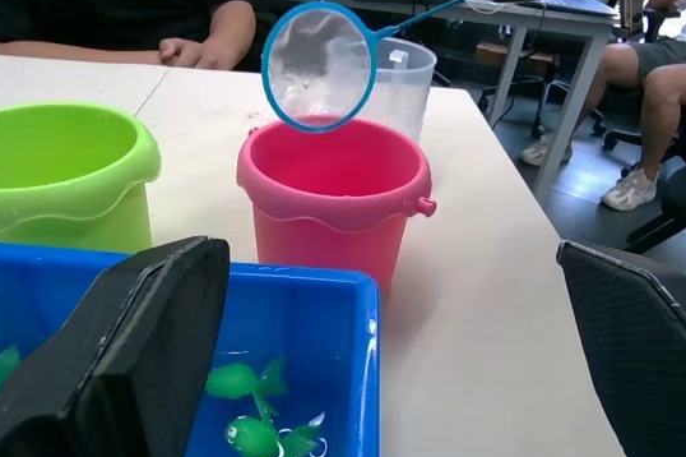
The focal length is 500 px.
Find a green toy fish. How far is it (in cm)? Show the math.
Pixel: (255, 438)
Opposite edges: (238, 419), (305, 456)
Apparent size = sqrt((305 - 238)^2 + (456 - 419)^2) = 77 px
Physical size: about 3.1 cm
Distance from the camera = focal length * physical size / apparent size = 500 * 3.1 / 77 = 20.1 cm
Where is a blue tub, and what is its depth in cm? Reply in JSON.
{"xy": [314, 317], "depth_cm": 21.5}
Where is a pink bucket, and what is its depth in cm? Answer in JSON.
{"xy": [357, 179], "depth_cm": 33.1}
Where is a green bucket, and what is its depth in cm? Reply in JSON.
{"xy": [59, 201], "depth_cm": 22.8}
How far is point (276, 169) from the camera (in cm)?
30.5
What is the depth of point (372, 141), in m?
0.317
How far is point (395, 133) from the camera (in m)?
0.308
